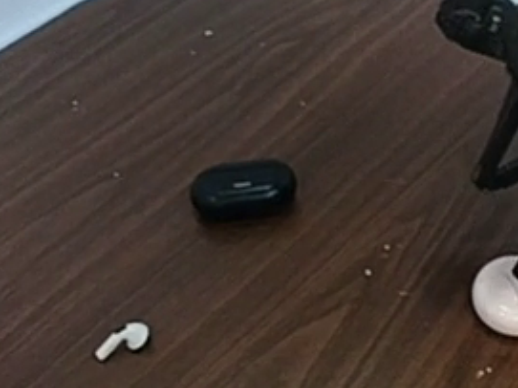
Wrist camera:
The depth of the black charging case near <251, 190> is 39.4 cm.
Taking its longest dimension, the black charging case near <251, 190> measures about 6.5 cm.
The real width of the black charging case near <251, 190> is roughly 3.5 cm.
